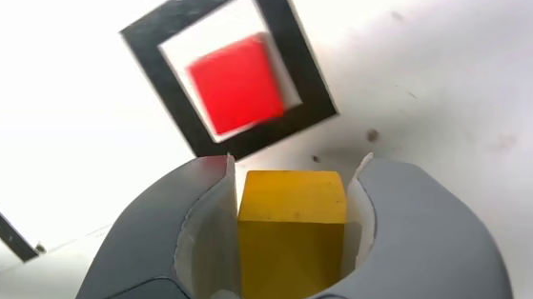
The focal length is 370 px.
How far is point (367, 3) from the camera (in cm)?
20.4
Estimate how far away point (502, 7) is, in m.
0.198
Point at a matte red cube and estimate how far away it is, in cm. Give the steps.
Pixel: (234, 78)
Endpoints: (224, 48), (249, 123)
Span in the image = √((249 − 224)² + (123 − 48)²) = 79 px
Actual span ≈ 4.0 cm
Depth = focal length × actual span / span in the image = 370 × 4.0 / 79 = 18.7 cm
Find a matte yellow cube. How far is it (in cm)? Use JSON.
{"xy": [310, 241], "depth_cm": 12.3}
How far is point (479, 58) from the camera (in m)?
0.211
